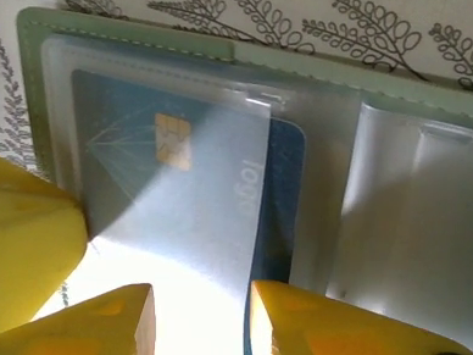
Measured in the wrist cam image, the blue credit card at (171, 184)'s vertical distance from the end effector's aim line is 2 cm up.
From the viewpoint of this photo, the blue credit card at (171, 184) is 10 cm away.
